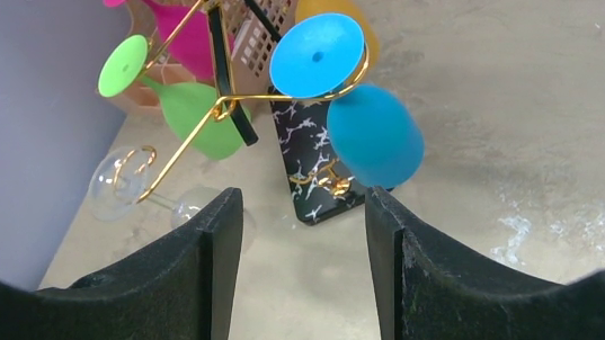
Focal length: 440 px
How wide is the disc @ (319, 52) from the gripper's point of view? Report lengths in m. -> 0.07 m
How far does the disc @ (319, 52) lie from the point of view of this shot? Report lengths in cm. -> 33 cm
